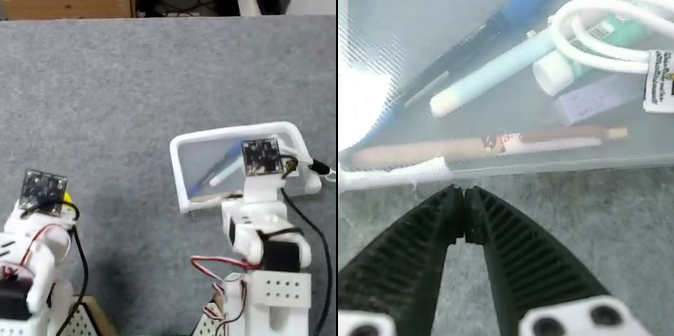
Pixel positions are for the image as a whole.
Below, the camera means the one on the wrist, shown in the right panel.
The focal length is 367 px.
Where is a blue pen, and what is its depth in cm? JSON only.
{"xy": [482, 34], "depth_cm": 20.3}
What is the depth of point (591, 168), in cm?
19.6
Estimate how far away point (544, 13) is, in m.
0.205
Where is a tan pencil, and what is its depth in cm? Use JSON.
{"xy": [482, 147], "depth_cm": 19.4}
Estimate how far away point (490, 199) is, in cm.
12.6
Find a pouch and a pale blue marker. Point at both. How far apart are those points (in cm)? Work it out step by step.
Pouch: at (384, 30), depth: about 20.0 cm
Pale blue marker: at (497, 67), depth: about 20.1 cm
Gap in the image plane: about 6.4 cm
Depth gap = 20.1 - 20.0 = 0.1 cm
Total distance = sqrt(gap in the image plane^2 + depth gap^2) = sqrt(6.4^2 + 0.1^2) = 6.4 cm
